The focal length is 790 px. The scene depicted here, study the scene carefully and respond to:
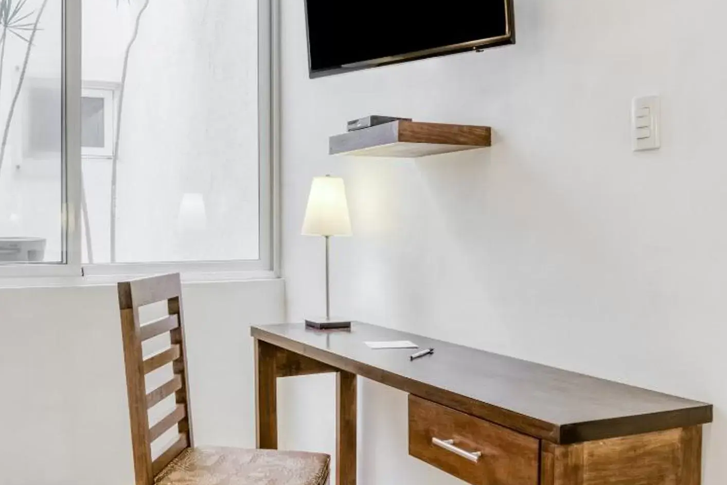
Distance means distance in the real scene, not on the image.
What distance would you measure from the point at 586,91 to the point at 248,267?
1845 mm

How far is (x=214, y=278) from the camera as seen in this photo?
10.6 feet

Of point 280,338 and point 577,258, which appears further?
point 280,338

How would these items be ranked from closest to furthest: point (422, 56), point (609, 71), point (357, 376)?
1. point (609, 71)
2. point (422, 56)
3. point (357, 376)

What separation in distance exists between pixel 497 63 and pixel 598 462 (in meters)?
1.09

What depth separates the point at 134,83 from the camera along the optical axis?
3.09 metres

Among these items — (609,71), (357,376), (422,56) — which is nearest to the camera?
(609,71)

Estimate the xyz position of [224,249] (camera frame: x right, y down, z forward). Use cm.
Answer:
(-59, 3, 329)

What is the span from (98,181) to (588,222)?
196 cm

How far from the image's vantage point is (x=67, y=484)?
290 centimetres

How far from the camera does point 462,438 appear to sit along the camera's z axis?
166 centimetres

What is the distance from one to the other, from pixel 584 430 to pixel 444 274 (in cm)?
96

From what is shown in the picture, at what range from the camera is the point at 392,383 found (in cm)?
186

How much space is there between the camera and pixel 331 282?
295 centimetres

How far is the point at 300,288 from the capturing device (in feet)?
10.4

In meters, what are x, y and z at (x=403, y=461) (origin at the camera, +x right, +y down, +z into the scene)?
(0.12, 0.69, 2.56)

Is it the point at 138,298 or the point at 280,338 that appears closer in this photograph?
the point at 138,298

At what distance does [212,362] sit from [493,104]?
64.6 inches

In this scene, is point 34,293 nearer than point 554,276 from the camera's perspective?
No

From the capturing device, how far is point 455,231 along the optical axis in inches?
90.0

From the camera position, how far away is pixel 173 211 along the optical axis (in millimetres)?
3199

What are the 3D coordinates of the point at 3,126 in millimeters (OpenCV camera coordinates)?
(-1345, -434, 2843)

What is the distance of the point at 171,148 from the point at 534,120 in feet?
5.57
